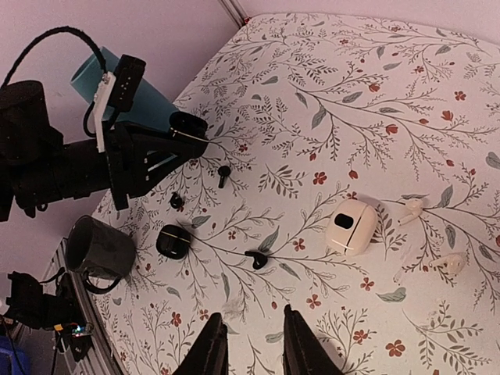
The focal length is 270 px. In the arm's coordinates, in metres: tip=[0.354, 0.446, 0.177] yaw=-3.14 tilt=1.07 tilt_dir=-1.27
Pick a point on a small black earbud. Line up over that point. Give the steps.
Small black earbud: pixel (259, 258)
Where the gripper would land: (337, 322)
Gap right in the image ≈ -0.074 m
Gap up in the image ≈ 0.075 m
Image right, in the arm's axes = (cos(yaw), sin(yaw)) = (cos(-3.14), sin(-3.14)) = (-1.000, -0.002)
Image up, in the arm's axes = (-sin(yaw), cos(yaw)) = (0.002, -1.000)
Move = gap right × image right + gap up × image up = -0.074 × (-1.000, -0.002) + 0.075 × (0.002, -1.000) = (0.074, -0.075) m
Goal = tip + move = (0.354, 0.446) + (0.074, -0.075) = (0.428, 0.371) m
Distance to move = √(0.074² + (-0.075)²) = 0.105 m
Already lined up (within 0.02 m)? 0.105 ≥ 0.02, so no
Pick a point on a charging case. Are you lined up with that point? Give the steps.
Charging case: pixel (351, 226)
Where the gripper would land: (337, 322)
Gap right in the image ≈ 0.029 m
Gap up in the image ≈ 0.083 m
Image right, in the arm's axes = (cos(yaw), sin(yaw)) = (cos(-3.14), sin(-3.14)) = (-1.000, -0.002)
Image up, in the arm's axes = (-sin(yaw), cos(yaw)) = (0.002, -1.000)
Move = gap right × image right + gap up × image up = 0.029 × (-1.000, -0.002) + 0.083 × (0.002, -1.000) = (-0.029, -0.083) m
Goal = tip + move = (0.354, 0.446) + (-0.029, -0.083) = (0.325, 0.363) m
Distance to move = √((-0.029)² + (-0.083)²) = 0.088 m
Lined up (within 0.02 m)? 0.088 ≥ 0.02, so no
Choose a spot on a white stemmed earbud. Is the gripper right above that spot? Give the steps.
White stemmed earbud: pixel (414, 205)
Where the gripper would land: (337, 322)
Gap right in the image ≈ 0.093 m
Gap up in the image ≈ 0.093 m
Image right, in the arm's axes = (cos(yaw), sin(yaw)) = (cos(-3.14), sin(-3.14)) = (-1.000, -0.002)
Image up, in the arm's axes = (-sin(yaw), cos(yaw)) = (0.002, -1.000)
Move = gap right × image right + gap up × image up = 0.093 × (-1.000, -0.002) + 0.093 × (0.002, -1.000) = (-0.093, -0.093) m
Goal = tip + move = (0.354, 0.446) + (-0.093, -0.093) = (0.261, 0.353) m
Distance to move = √((-0.093)² + (-0.093)²) = 0.132 m
Lined up (within 0.02 m)? 0.132 ≥ 0.02, so no
